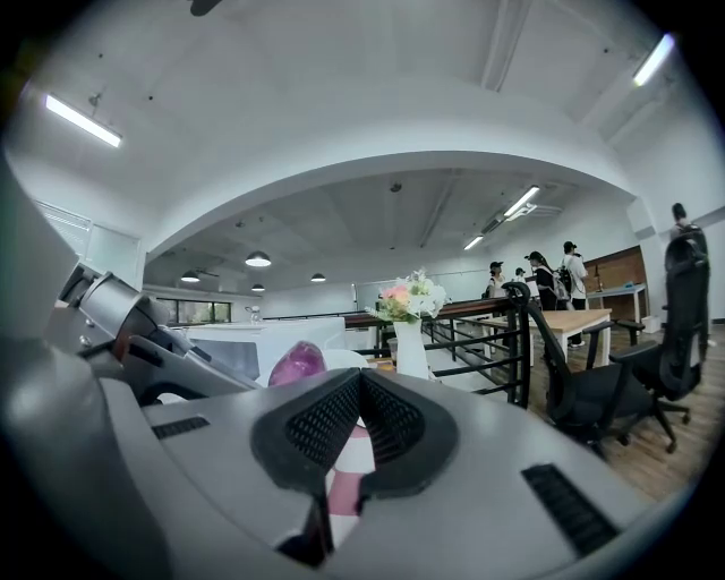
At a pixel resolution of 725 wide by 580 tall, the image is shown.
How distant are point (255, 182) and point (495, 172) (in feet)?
11.672

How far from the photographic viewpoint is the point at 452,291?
430.2cm

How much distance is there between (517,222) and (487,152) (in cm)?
369.2

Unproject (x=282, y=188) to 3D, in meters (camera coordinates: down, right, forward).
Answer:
(-0.893, -0.720, 1.328)

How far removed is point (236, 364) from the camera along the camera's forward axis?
1.771ft

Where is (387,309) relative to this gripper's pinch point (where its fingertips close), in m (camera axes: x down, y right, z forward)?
(0.009, 0.078, 0.369)

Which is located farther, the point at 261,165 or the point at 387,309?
the point at 261,165

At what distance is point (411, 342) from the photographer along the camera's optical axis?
449mm

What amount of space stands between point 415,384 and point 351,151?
61.58 inches

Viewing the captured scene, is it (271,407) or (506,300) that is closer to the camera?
(271,407)

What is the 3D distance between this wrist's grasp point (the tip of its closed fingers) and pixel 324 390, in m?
0.032

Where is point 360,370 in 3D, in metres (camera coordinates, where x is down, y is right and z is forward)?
(0.052, -0.001, 0.101)

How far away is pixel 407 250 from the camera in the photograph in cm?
445.3

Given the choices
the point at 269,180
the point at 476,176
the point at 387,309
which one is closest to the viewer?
the point at 387,309

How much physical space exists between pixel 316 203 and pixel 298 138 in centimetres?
165.2

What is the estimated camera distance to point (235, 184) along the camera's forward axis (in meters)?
1.323

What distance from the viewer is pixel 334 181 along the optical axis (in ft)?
4.392

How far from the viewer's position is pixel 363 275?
14.659 ft

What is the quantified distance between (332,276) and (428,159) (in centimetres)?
372.9

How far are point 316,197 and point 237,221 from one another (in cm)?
173.7

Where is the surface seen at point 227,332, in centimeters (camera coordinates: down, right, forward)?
(10.7, -32.4, 33.9)

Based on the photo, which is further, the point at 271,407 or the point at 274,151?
the point at 274,151

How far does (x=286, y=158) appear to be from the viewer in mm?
1232

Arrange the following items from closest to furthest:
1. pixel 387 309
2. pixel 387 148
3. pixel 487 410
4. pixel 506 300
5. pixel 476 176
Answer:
pixel 487 410 < pixel 387 309 < pixel 506 300 < pixel 387 148 < pixel 476 176

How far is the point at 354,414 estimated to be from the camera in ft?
0.312

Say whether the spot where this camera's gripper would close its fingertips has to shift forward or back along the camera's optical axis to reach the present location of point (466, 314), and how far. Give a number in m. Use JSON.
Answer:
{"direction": "forward", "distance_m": 0.818}

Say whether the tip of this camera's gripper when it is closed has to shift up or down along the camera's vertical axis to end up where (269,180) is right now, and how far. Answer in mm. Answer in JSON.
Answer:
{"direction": "up", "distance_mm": 1003}
